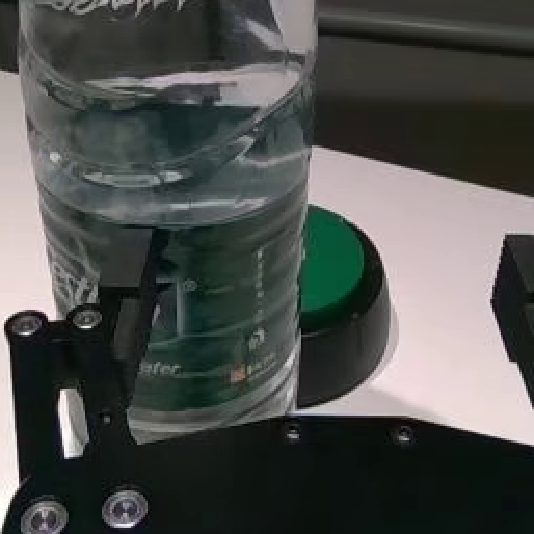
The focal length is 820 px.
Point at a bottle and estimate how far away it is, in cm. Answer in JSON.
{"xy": [169, 32], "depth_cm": 13.5}
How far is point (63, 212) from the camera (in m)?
0.157
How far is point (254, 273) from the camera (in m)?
0.166
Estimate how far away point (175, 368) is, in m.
0.171
